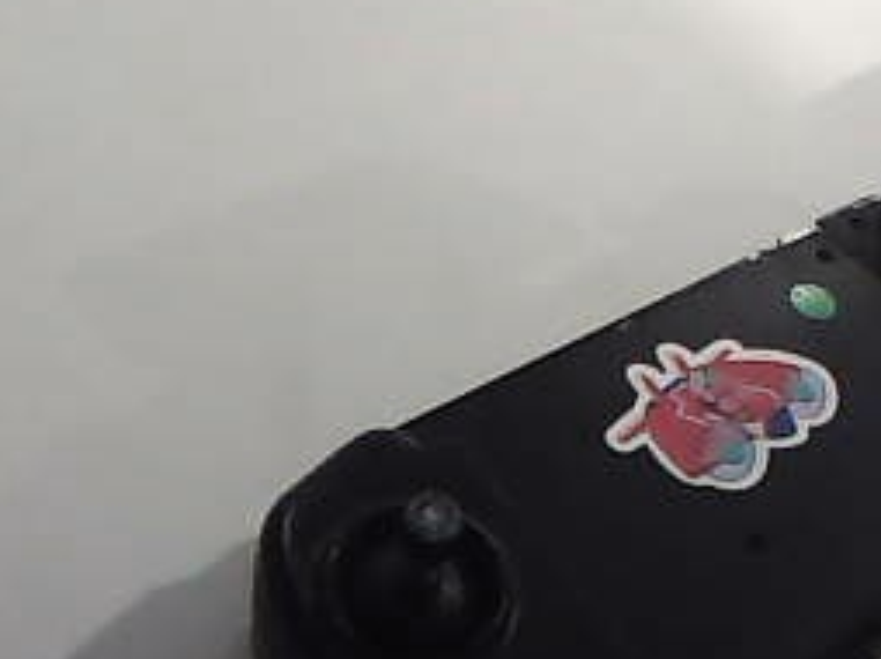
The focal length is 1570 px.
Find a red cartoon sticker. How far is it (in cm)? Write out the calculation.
Pixel: (723, 404)
Edges: (637, 398), (810, 432)
Size in the image = sqrt((810 - 637)**2 + (432 - 398)**2) = 176 px
True size ~ 3.7 cm
Depth = focal length * true size / size in the image = 1570 * 3.7 / 176 = 33.0 cm
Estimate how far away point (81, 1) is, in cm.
38.3
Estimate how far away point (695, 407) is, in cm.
31.8
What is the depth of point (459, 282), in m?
0.362
